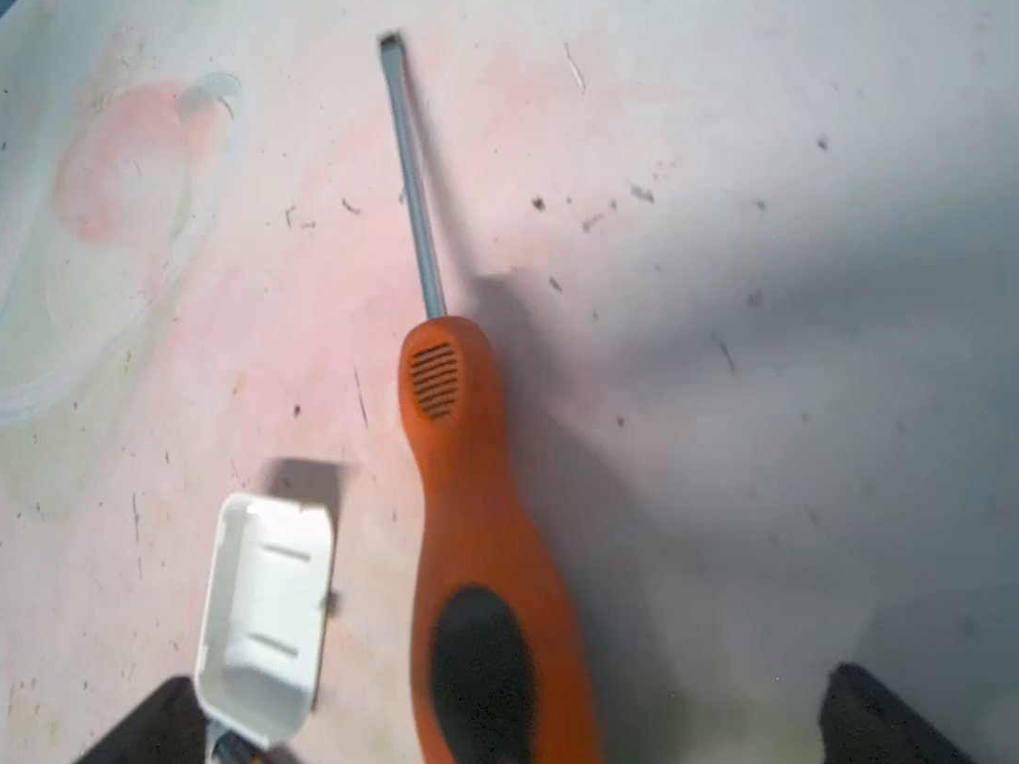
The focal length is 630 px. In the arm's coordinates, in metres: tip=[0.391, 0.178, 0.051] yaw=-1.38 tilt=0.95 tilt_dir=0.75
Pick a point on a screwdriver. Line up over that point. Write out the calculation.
Screwdriver: at (503, 687)
Going straight down, the gripper lands at: (527, 696)
Offset right in the picture ≈ -0.003 m
Offset up in the picture ≈ 0.001 m
Picture right, in the arm's axes = (cos(yaw), sin(yaw)) = (cos(-1.38), sin(-1.38)) = (0.190, -0.982)
Picture up, in the arm's axes = (-sin(yaw), cos(yaw)) = (0.982, 0.190)
Move = offset right · picture right + offset up · picture up = -0.003 · (0.190, -0.982) + 0.001 · (0.982, 0.190) = (0.000, 0.003) m
New position = tip + move = (0.391, 0.178) + (0.000, 0.003) = (0.391, 0.181) m
Distance to move = √(0.000² + 0.003²) = 0.003 m
Lined up to begin with (within 0.02 m)? 0.003 < 0.02, so yes
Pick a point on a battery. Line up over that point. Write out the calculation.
Battery: at (242, 762)
Going straight down, the gripper lands at: (527, 696)
Offset right in the picture ≈ -0.108 m
Offset up in the picture ≈ -0.030 m
Picture right, in the arm's axes = (cos(yaw), sin(yaw)) = (cos(-1.38), sin(-1.38)) = (0.190, -0.982)
Picture up, in the arm's axes = (-sin(yaw), cos(yaw)) = (0.982, 0.190)
Move = offset right · picture right + offset up · picture up = -0.108 · (0.190, -0.982) + (-0.030) · (0.982, 0.190) = (-0.050, 0.100) m
New position = tip + move = (0.391, 0.178) + (-0.050, 0.100) = (0.341, 0.278) m
Distance to move = √((-0.050)² + 0.100²) = 0.112 m
Lined up to begin with (within 0.02 m)? 0.112 ≥ 0.02, so no
